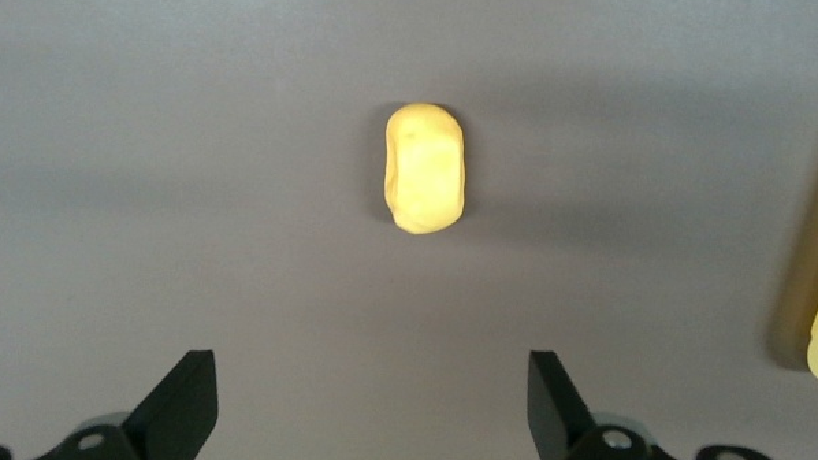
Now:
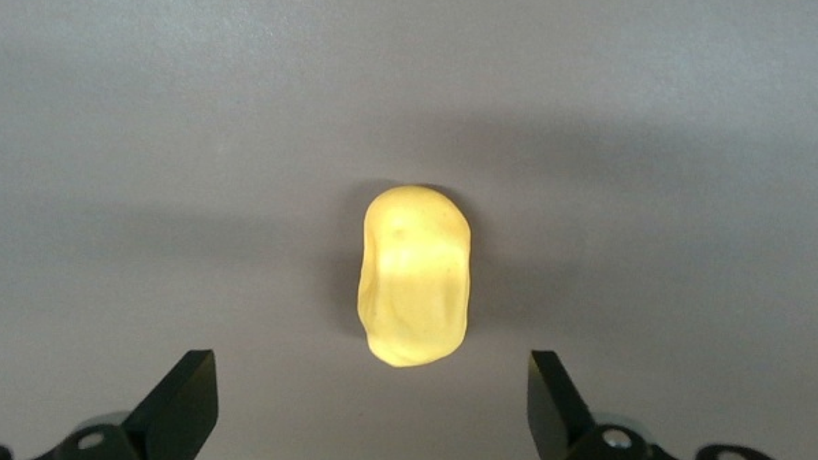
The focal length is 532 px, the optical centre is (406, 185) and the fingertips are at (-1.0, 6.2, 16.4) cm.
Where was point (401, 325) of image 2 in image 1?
[416, 199]
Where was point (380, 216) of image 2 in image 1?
[397, 125]
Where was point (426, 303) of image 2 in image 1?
[432, 182]
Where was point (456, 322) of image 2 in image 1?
[455, 195]
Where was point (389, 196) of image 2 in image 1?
[402, 111]
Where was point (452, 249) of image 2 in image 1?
[449, 144]
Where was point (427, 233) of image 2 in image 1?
[431, 134]
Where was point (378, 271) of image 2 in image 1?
[397, 162]
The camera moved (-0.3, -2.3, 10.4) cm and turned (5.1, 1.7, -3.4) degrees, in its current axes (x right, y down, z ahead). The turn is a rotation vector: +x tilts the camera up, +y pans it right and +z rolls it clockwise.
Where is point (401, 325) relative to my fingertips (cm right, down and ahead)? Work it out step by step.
Match in image 1: (416, 199)
Lens distortion: small
Corrected for the turn = (416, 199) rotated by (-5.1, -1.7, 3.4) degrees = (398, 247)
Disparity in y = 247 - 325 = -78 px
Pixels from centre = 247 - 185 = 62 px
Depth = (focal length × move down - pixels from centre × move ahead) / disparity = (532 × (-2.3) - 62 × 10.4) / (-78) = (-1223.6 - 644.8) / (-78) = -1868.4 / (-78) = 24.0 cm
Right of the camera = (x - centre x) × depth / focal length = (401 - 406) × 24.0 / 532 = -0.2 cm
Down from the camera = (y - centre y) × depth / focal length = (325 - 185) × 24.0 / 532 = 6.3 cm
Offset = (right, down, depth) - fingertips = (-0.2, 6.3, 24.0) - (-1.0, 6.2, 16.4) = (0.8, 0.1, 7.6) cm
Is that point where the fingertips would close? no
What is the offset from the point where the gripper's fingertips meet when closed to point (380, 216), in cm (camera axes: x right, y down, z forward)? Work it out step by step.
Match in image 1: (397, 125)
Lens distortion: small
Corrected for the turn = (397, 125) rotated by (-5.1, -1.7, 3.4) degrees = (383, 172)
Disparity in y = 172 - 216 = -44 px
Pixels from centre = 172 - 185 = -13 px
Depth = (focal length × move down - pixels from centre × move ahead) / disparity = (532 × (-2.3) - (-13) × 10.4) / (-44) = (-1223.6 - (-135.2)) / (-44) = -1088.4 / (-44) = 24.7 cm
Right of the camera = (x - centre x) × depth / focal length = (380 - 406) × 24.7 / 532 = -1.2 cm
Down from the camera = (y - centre y) × depth / focal length = (216 - 185) × 24.7 / 532 = 1.4 cm
Offset = (right, down, depth) - fingertips = (-1.2, 1.4, 24.7) - (-1.0, 6.2, 16.4) = (-0.2, -4.8, 8.3) cm
Is that point where the fingertips would close? no
